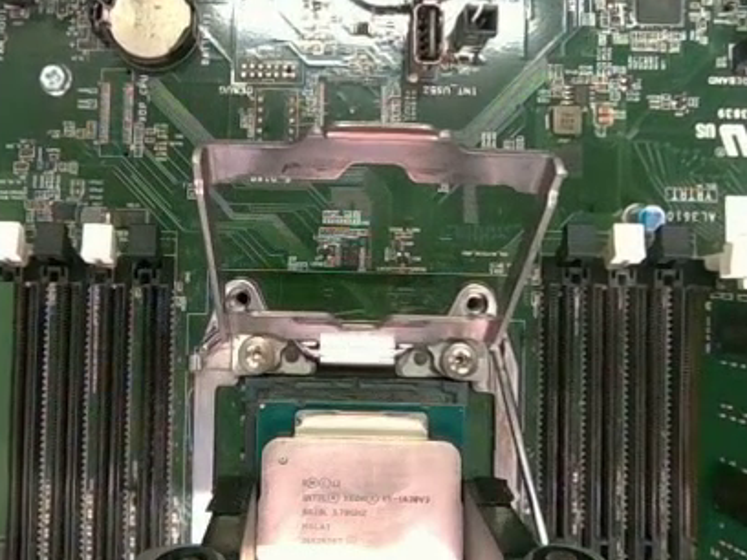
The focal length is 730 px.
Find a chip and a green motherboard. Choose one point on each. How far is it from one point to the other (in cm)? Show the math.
Chip: pixel (660, 6), depth ~ 17.5 cm
Green motherboard: pixel (709, 79), depth ~ 17.4 cm
Gap across the image ~ 2.1 cm
Depth gap = 17.5 - 17.4 = 0.1 cm
Total distance = sqrt(gap across the image**2 + depth gap**2) = sqrt(2.1**2 + 0.1**2) = 2.1 cm
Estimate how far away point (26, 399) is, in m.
0.170
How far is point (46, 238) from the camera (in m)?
0.158
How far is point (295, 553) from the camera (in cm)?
15.3
